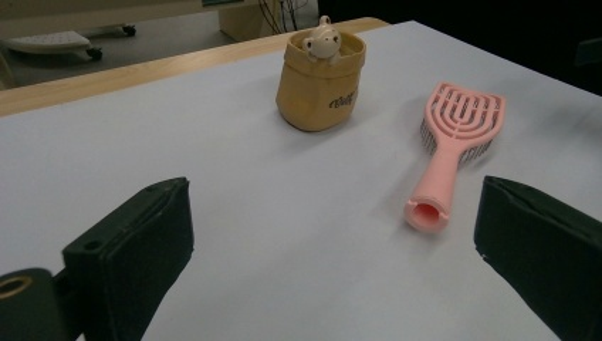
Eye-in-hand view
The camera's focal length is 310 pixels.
The photo places the little pale figurine at pixel (323, 40) at a depth of 9.7 in.
In the comparison between the pink hairbrush at pixel (449, 145) and the spot at (155, 264), the closer to the camera is the spot at (155, 264).
Going straight from the pink hairbrush at pixel (449, 145) to the small tan paper-like pouch at pixel (321, 80) covers 5.1 in.
Depth comparison of the spot at (376, 301) and the small tan paper-like pouch at pixel (321, 80): the farther is the small tan paper-like pouch at pixel (321, 80).
The spot at (384, 201) lies at roughly 10.1 in from the camera.
A string stretched from the spot at (533, 80) to the little pale figurine at pixel (323, 40) would measure 15.5 in.
